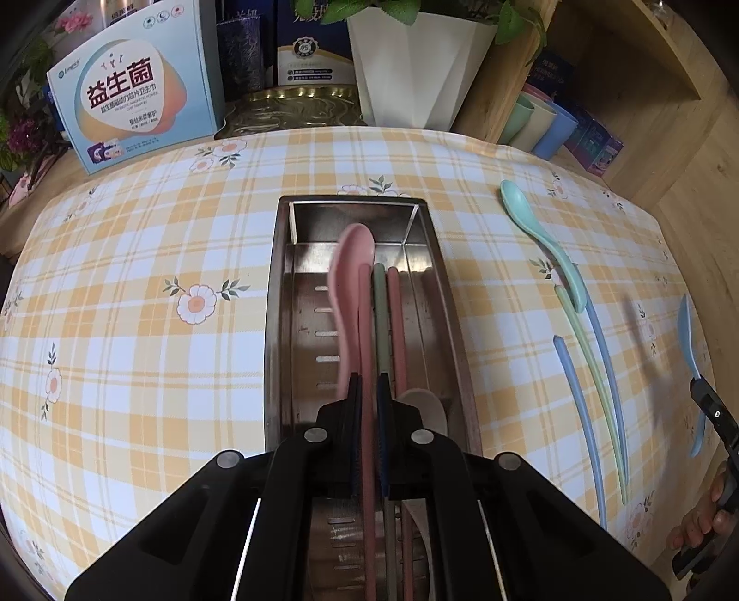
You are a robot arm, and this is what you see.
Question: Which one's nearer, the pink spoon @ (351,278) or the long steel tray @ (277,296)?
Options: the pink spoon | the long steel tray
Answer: the long steel tray

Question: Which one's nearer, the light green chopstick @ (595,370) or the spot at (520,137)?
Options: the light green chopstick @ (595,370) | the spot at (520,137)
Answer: the light green chopstick @ (595,370)

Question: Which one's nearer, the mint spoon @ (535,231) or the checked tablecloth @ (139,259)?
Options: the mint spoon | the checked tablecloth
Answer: the checked tablecloth

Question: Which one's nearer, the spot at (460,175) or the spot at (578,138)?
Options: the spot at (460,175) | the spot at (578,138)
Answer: the spot at (460,175)

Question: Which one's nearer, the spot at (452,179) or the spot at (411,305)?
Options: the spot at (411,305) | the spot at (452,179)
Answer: the spot at (411,305)

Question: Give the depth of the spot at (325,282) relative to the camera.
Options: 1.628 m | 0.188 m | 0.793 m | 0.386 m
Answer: 0.188 m

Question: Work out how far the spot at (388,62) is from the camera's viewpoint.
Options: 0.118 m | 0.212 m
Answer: 0.212 m

